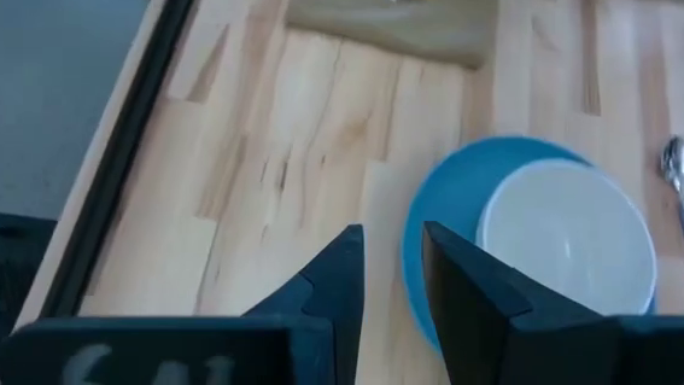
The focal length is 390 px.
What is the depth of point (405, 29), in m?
0.45
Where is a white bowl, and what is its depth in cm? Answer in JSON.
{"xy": [561, 227], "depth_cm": 36.6}
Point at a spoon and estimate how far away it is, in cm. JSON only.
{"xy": [677, 155], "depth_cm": 43.2}
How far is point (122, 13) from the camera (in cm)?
137.2
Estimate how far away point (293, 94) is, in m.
0.42
